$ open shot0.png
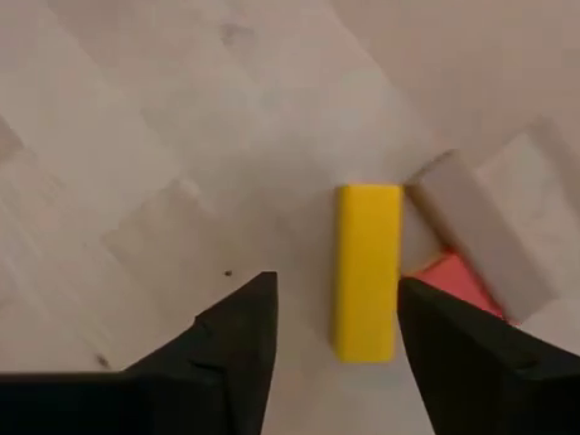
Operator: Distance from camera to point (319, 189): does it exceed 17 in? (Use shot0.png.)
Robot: No.
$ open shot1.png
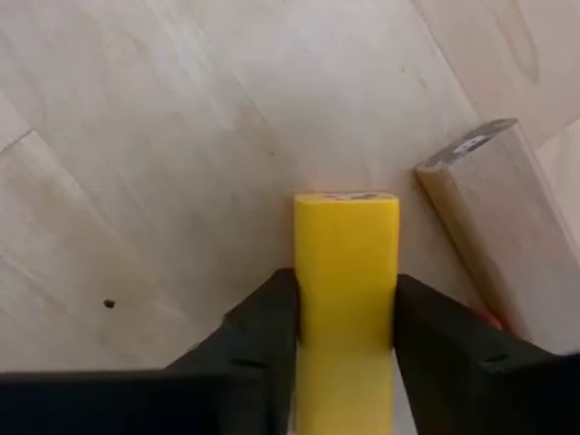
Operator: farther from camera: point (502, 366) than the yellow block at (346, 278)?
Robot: No.
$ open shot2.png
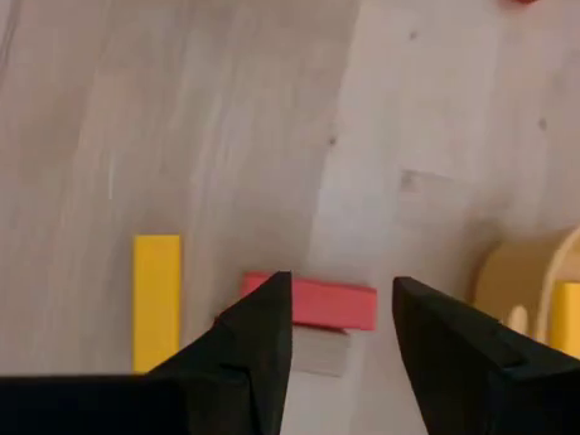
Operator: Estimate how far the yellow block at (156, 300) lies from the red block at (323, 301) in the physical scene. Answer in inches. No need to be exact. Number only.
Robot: 4
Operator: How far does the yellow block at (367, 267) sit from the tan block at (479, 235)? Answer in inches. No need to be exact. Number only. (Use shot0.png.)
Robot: 2
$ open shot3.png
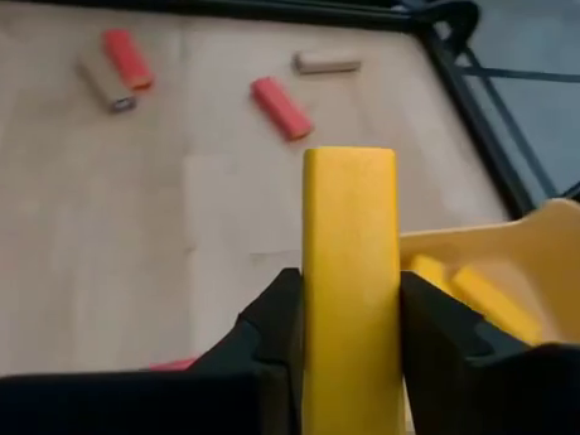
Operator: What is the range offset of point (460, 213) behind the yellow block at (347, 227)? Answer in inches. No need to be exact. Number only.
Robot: 11
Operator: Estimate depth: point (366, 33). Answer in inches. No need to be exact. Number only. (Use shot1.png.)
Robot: 4
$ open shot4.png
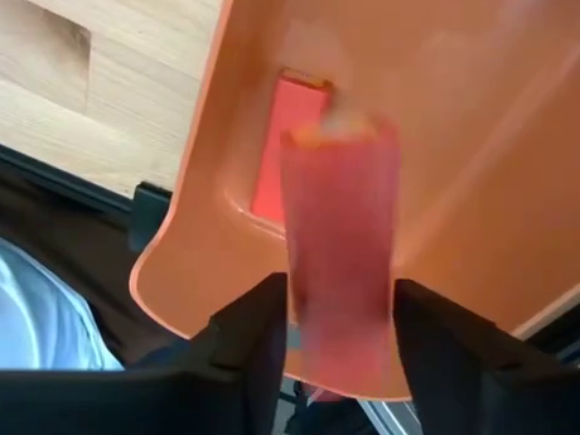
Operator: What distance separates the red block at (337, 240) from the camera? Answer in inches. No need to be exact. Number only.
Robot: 4
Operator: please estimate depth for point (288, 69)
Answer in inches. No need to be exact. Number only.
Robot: 7
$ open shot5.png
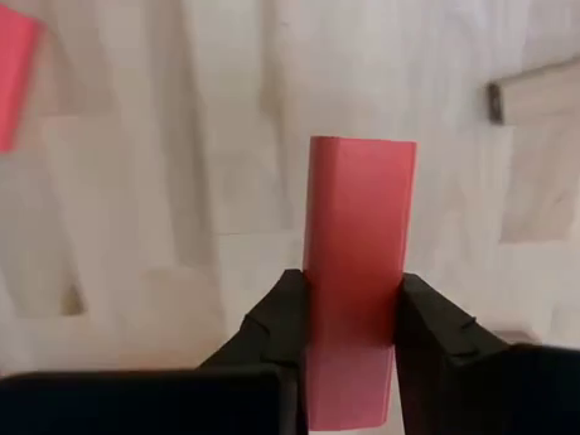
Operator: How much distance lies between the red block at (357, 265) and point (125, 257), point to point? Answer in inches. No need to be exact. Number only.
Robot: 8
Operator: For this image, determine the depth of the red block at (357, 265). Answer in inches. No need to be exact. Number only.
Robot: 4
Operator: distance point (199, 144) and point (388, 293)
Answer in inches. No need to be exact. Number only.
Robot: 7
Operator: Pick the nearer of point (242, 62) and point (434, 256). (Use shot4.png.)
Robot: point (242, 62)
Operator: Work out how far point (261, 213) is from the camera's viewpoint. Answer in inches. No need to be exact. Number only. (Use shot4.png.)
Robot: 9
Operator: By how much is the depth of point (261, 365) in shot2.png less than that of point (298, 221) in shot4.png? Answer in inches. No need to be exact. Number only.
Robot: 1
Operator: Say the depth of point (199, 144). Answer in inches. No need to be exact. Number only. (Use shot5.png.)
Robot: 9
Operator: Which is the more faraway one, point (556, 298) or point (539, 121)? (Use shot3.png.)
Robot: point (539, 121)
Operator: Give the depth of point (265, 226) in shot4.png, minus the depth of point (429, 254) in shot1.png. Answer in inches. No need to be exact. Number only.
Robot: 5
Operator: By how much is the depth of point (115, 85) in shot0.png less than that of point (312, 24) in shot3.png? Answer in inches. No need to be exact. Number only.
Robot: 13
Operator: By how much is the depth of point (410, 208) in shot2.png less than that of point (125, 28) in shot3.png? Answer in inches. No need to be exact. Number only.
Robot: 7
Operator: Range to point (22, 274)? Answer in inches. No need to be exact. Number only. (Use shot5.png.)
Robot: 10
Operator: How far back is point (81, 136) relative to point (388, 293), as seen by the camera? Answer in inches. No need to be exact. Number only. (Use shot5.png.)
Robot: 6
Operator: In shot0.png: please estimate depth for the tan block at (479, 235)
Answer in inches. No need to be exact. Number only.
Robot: 6
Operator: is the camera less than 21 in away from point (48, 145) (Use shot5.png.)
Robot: Yes.
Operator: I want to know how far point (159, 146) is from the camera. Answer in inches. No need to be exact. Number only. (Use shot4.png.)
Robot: 9
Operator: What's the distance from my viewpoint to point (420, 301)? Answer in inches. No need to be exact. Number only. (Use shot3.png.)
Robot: 3
